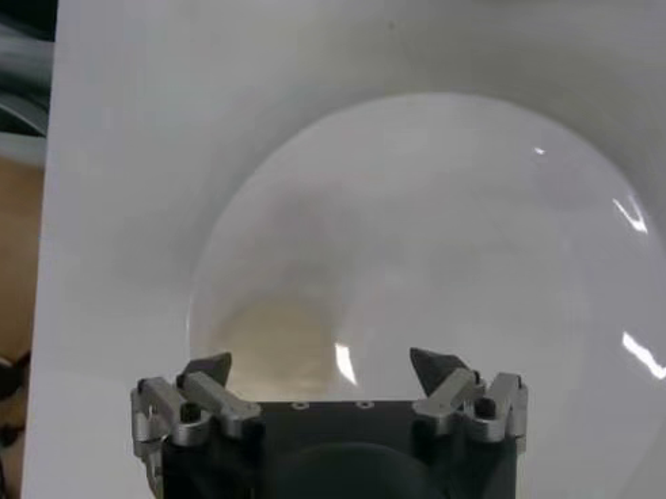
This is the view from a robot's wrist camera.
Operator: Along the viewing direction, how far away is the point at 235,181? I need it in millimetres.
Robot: Around 295 millimetres
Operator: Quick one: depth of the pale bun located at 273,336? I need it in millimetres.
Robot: Around 299 millimetres
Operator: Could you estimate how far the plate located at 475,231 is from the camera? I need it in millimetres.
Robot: Around 301 millimetres
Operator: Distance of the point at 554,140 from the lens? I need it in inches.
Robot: Around 11.2 inches
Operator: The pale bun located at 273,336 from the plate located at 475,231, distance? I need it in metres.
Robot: Around 0.151 metres
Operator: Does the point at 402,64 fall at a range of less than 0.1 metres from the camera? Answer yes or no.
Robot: No
